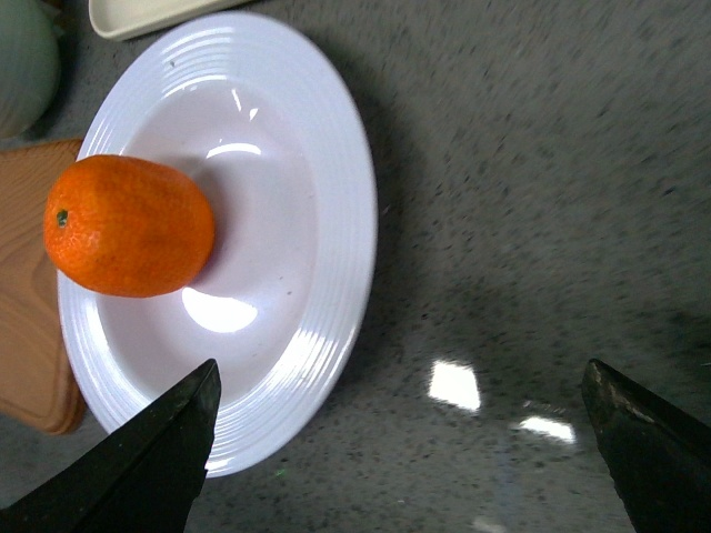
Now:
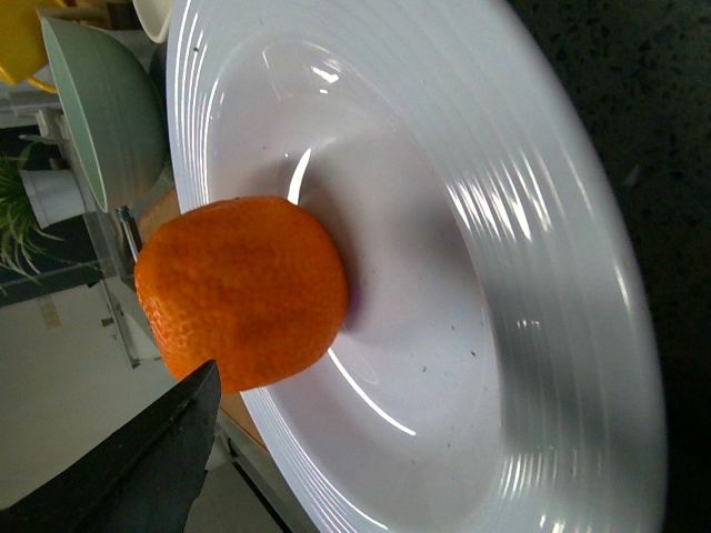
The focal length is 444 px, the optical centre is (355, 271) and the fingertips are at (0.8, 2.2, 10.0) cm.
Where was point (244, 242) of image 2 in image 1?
[166, 186]
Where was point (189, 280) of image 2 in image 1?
[123, 191]
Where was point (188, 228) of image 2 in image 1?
[127, 161]
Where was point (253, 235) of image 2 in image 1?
[172, 185]
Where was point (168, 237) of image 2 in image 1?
[110, 161]
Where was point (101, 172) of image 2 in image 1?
out of view
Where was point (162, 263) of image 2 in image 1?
[104, 174]
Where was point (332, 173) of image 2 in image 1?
[230, 173]
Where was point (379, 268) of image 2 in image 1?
[241, 240]
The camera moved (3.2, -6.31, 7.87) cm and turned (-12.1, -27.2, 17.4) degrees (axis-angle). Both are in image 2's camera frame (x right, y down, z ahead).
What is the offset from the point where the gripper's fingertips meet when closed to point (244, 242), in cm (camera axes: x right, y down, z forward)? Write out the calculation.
Match in image 1: (166, 186)
Lens distortion: small
Without the rotation = (166, 186) rotated by (12.1, 27.2, -17.4) degrees = (351, 124)
Disparity in y = 124 - 242 = -118 px
Pixels from centre = 124 - 271 = -147 px
Depth = (focal length * move down - pixels from centre * move ahead) / disparity = (444 * (-6.31) - (-147) * 7.87) / (-118) = (-2801.64 - (-1156.89)) / (-118) = -1644.75 / (-118) = 13.9 cm
Right of the camera = (x - centre x) * depth / focal length = (244 - 355) * 13.9 / 444 = -3.5 cm
Down from the camera = (y - centre y) * depth / focal length = (242 - 271) * 13.9 / 444 = -0.9 cm
From the fingertips = (right, down, depth) - fingertips = (-3.5, -0.9, 13.9) - (0.8, 2.2, 10.0) = (-4.3, -3.1, 3.9) cm
Is that point where the fingertips would close? no
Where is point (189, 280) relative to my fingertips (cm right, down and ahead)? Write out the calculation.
Match in image 1: (123, 191)
Lens distortion: small
Without the rotation = (123, 191) rotated by (12.1, 27.2, -17.4) degrees = (320, 144)
Disparity in y = 144 - 280 = -136 px
Pixels from centre = 144 - 271 = -127 px
Depth = (focal length * move down - pixels from centre * move ahead) / disparity = (444 * (-6.31) - (-127) * 7.87) / (-136) = (-2801.64 - (-999.49)) / (-136) = -1802.15 / (-136) = 13.3 cm
Right of the camera = (x - centre x) * depth / focal length = (189 - 355) * 13.3 / 444 = -5.0 cm
Down from the camera = (y - centre y) * depth / focal length = (280 - 271) * 13.3 / 444 = 0.3 cm
From the fingertips = (right, down, depth) - fingertips = (-5.0, 0.3, 13.3) - (0.8, 2.2, 10.0) = (-5.8, -1.9, 3.3) cm
Is that point where the fingertips would close? no
